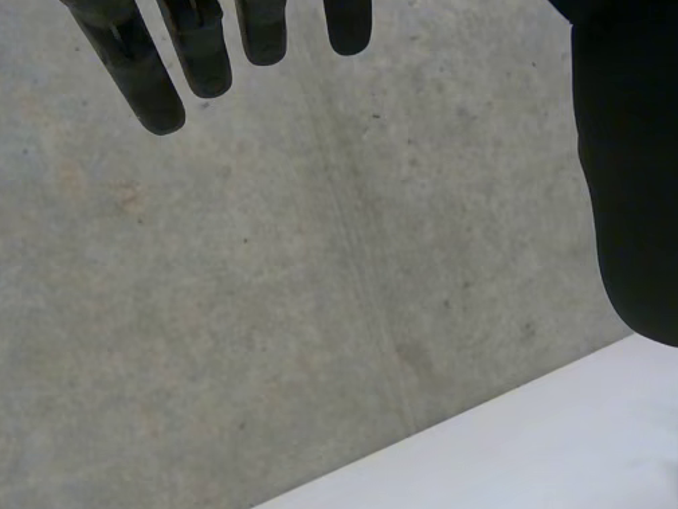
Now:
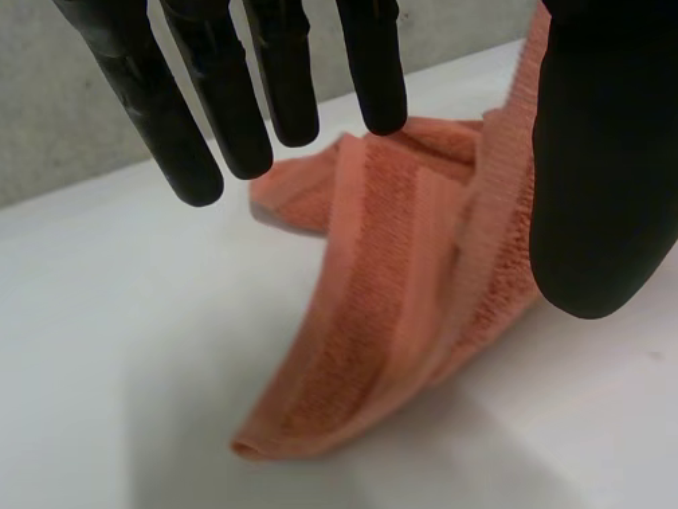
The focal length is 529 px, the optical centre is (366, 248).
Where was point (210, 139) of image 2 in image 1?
[346, 465]
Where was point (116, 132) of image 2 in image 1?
[262, 467]
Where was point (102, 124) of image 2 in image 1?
[251, 460]
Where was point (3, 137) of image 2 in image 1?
[165, 482]
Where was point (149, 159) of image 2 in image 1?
[290, 490]
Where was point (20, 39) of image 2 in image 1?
[192, 394]
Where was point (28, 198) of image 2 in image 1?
out of view
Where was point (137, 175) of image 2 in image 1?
out of view
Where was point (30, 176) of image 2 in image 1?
out of view
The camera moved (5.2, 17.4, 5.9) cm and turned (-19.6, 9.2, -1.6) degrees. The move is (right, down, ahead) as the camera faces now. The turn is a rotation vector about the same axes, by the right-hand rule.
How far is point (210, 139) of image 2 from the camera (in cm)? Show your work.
In image 1: (346, 465)
Lens distortion: small
Corrected for the turn = (346, 465) rotated by (19.6, -9.2, 1.6) degrees = (260, 273)
Disparity in y = 273 - 139 = 134 px
Pixels from centre = 273 - 248 = 25 px
Depth = (focal length * move down - pixels from centre * move ahead) / disparity = (529 * 17.4 - 25 * 5.9) / 134 = (9204.6 - 147.5) / 134 = 9057.1 / 134 = 67.6 cm
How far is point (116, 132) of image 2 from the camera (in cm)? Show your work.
In image 1: (262, 467)
Lens distortion: small
Corrected for the turn = (262, 467) rotated by (19.6, -9.2, 1.6) degrees = (178, 275)
Disparity in y = 275 - 132 = 143 px
Pixels from centre = 275 - 248 = 27 px
Depth = (focal length * move down - pixels from centre * move ahead) / disparity = (529 * 17.4 - 27 * 5.9) / 143 = (9204.6 - 159.3) / 143 = 9045.3 / 143 = 63.3 cm
